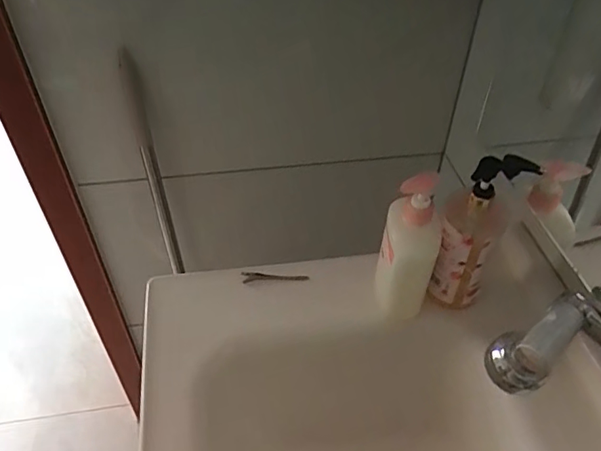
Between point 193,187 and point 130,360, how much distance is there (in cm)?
41.3

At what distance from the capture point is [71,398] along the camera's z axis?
4.803 ft

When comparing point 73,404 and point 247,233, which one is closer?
point 247,233

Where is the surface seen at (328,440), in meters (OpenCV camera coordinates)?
(0.034, 0.264, 0.629)

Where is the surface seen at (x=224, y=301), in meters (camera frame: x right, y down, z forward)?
(-0.097, 0.097, 0.655)

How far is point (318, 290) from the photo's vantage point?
66.7 centimetres

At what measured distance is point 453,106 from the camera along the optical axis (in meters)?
0.893

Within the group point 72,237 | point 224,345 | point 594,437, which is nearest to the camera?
point 594,437

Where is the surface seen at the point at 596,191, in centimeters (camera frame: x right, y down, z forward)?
(57.9, -6.7, 100.5)

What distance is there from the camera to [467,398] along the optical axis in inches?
23.54

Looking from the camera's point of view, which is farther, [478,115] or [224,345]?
[478,115]

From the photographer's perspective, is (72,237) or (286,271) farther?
(72,237)

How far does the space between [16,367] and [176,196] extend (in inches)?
43.37

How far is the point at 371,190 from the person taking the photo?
1.292 metres

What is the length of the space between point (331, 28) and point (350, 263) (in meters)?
0.293

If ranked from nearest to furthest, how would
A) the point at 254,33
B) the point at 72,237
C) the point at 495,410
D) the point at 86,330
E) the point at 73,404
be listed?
the point at 254,33 → the point at 495,410 → the point at 72,237 → the point at 73,404 → the point at 86,330

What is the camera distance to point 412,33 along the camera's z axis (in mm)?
709

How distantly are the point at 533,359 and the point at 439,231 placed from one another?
7.64 inches

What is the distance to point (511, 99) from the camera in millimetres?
910

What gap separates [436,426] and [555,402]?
0.140 metres

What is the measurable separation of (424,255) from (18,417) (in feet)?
4.483

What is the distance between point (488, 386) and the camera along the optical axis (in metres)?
0.588

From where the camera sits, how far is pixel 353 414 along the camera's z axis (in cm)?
63.1
